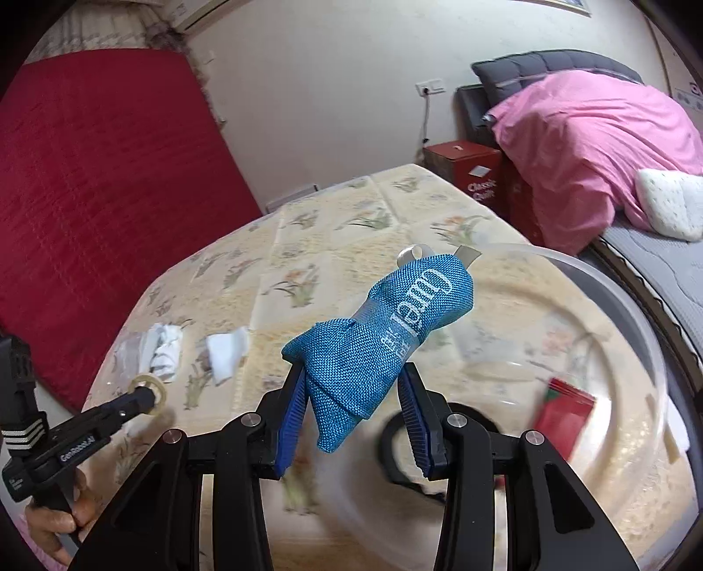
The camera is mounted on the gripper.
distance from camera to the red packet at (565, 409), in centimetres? 10.6 cm
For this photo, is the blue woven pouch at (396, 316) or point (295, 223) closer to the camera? the blue woven pouch at (396, 316)
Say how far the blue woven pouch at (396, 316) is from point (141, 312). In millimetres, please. 627 mm
